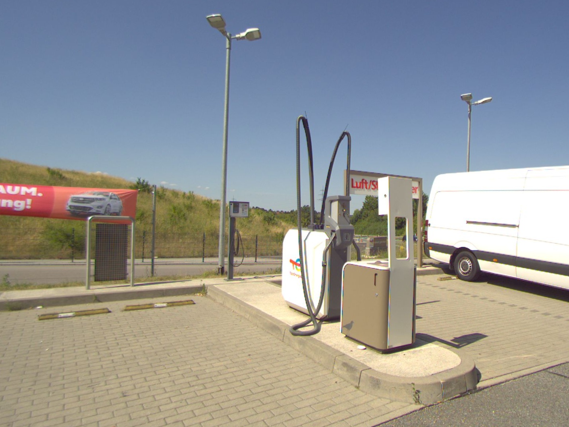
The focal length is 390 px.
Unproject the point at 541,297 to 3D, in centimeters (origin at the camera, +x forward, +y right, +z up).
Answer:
(722, 505, -159)

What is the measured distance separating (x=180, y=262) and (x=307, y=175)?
43.2 feet

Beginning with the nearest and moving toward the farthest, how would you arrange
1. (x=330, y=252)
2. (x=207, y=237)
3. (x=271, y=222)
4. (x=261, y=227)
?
(x=330, y=252)
(x=207, y=237)
(x=261, y=227)
(x=271, y=222)

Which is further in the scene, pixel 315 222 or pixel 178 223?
pixel 178 223

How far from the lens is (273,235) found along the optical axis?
37.6m

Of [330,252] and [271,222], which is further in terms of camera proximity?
[271,222]

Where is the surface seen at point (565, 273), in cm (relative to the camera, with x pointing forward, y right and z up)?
(680, 524, -108)

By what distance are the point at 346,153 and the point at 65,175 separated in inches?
1595

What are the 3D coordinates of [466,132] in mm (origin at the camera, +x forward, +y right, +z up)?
(12252, 5949, 2531)

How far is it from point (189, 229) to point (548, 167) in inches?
1096

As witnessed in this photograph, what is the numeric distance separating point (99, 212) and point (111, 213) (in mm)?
239

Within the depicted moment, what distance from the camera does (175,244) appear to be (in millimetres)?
28986

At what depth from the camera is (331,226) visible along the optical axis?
15.3 ft

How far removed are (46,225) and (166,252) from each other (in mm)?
6882

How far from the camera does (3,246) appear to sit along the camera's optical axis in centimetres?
2238

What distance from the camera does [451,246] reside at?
9.38 m

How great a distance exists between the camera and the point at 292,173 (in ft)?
16.1

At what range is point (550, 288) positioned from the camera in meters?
7.98

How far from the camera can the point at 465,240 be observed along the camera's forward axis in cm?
900

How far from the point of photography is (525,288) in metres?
7.94

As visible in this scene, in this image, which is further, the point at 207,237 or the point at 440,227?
the point at 207,237

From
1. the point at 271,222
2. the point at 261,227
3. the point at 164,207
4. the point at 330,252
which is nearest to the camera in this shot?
the point at 330,252

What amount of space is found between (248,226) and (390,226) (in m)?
36.2
